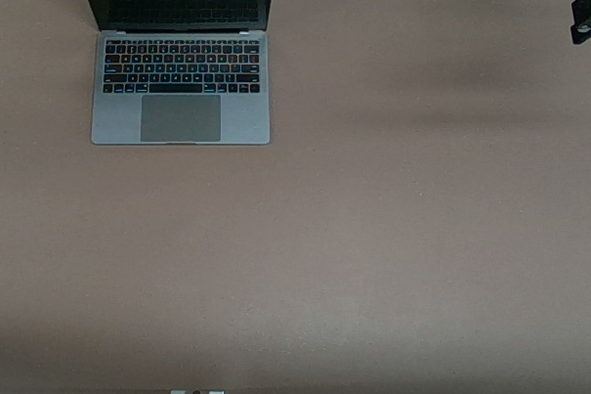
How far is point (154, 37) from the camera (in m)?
1.146
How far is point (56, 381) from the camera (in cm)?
96.9
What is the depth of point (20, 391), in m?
0.966
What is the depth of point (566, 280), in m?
1.020
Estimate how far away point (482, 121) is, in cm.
110.5
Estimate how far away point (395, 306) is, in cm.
100.9
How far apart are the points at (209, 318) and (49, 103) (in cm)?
45.6
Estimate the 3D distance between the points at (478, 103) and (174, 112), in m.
0.533
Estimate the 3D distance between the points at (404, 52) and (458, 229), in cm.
32.3
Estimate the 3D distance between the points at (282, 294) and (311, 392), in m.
0.148
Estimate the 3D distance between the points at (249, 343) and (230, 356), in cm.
3.6
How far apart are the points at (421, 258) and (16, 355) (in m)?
0.657
